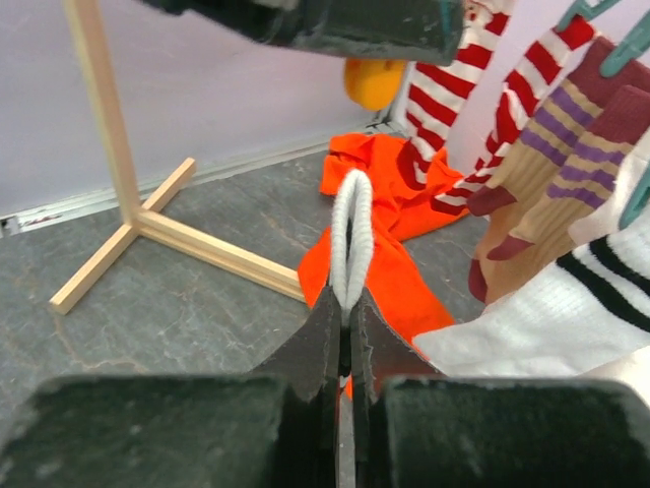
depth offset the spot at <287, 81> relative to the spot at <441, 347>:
464 millimetres
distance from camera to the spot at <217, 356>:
500 millimetres
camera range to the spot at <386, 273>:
551 millimetres
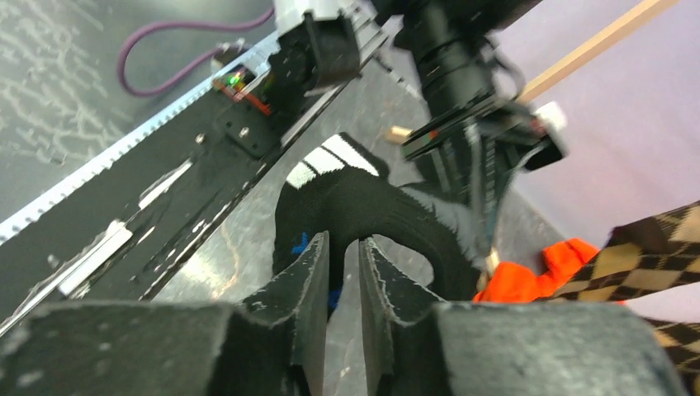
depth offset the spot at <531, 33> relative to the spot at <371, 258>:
471 millimetres
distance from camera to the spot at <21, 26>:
367 millimetres
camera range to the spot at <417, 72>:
288 millimetres
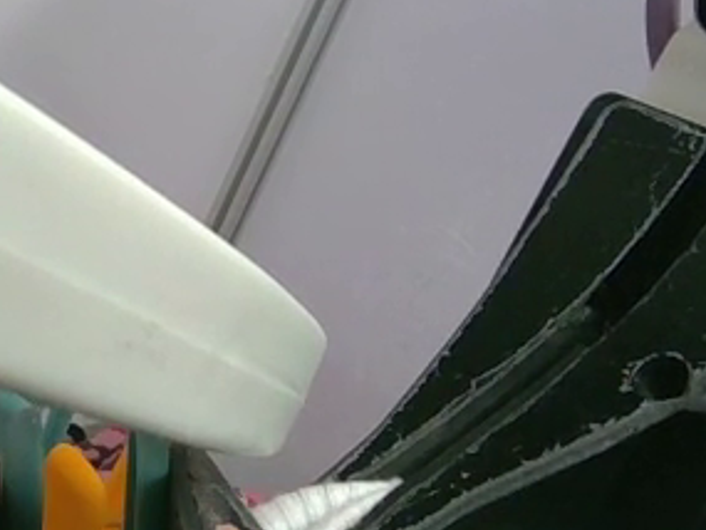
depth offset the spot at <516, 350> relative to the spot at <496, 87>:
-798 millimetres
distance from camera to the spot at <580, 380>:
192 millimetres
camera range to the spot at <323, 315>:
1074 millimetres
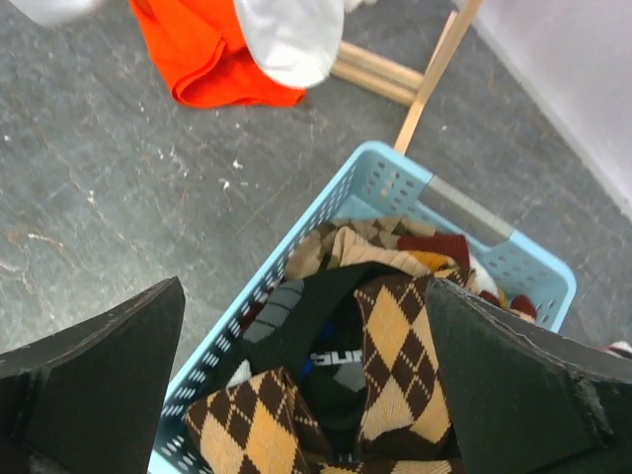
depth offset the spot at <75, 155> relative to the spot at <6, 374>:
352 millimetres
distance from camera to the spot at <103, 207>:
404 millimetres
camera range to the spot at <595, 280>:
441 millimetres
